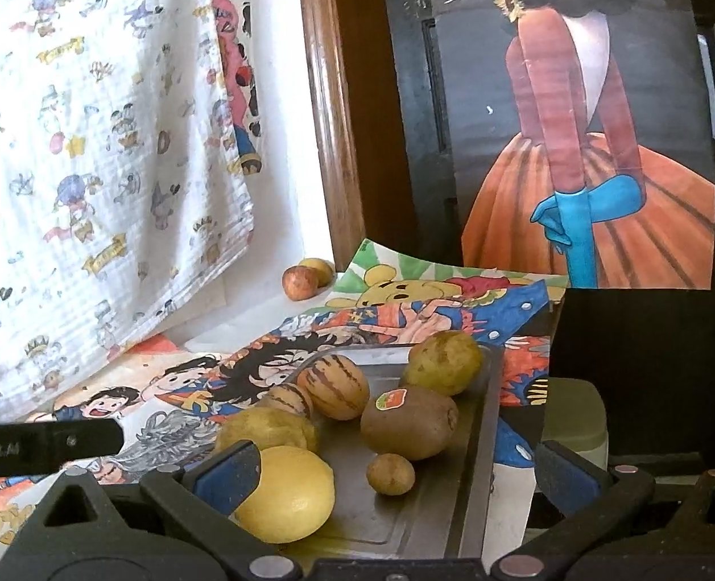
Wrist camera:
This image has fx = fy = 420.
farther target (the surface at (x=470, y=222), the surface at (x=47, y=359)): The surface at (x=470, y=222)
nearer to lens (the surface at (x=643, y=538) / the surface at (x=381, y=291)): The surface at (x=643, y=538)
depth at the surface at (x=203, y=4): 56.6cm
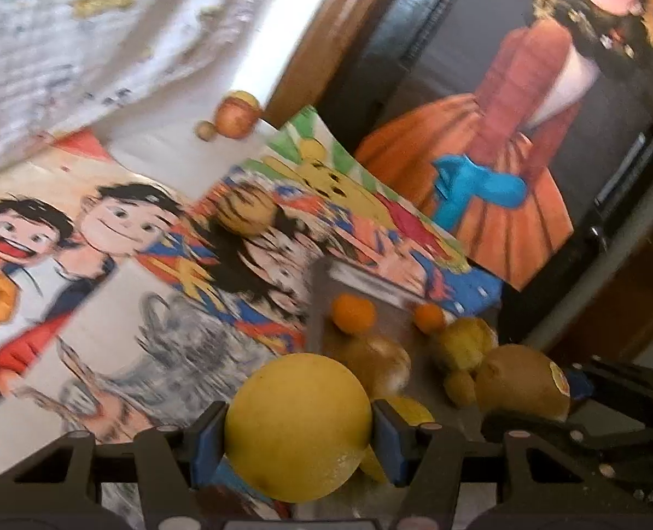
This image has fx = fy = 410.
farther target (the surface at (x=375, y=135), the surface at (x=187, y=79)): The surface at (x=375, y=135)
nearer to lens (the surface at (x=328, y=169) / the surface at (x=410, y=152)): The surface at (x=328, y=169)
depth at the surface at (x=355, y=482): 21.9cm
